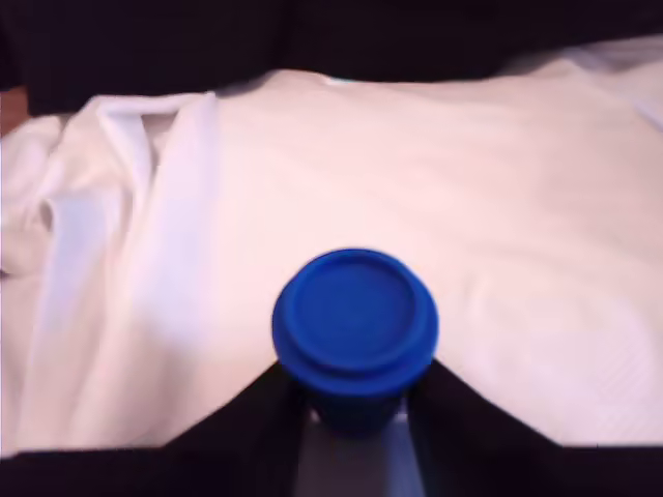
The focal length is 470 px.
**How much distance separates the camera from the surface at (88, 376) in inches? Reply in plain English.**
It's 5.0 inches away.

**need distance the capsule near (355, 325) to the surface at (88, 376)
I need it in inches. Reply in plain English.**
Just about 3.3 inches.

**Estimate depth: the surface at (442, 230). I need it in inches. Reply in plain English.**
6.4 inches from the camera.

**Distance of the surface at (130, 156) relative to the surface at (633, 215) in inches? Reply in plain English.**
They're about 7.5 inches apart.

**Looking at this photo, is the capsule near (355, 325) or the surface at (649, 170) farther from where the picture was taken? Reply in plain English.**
The surface at (649, 170) is further.

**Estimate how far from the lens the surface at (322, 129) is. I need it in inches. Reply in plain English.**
That's 8.1 inches.

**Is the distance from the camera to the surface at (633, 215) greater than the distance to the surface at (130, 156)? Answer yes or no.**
no

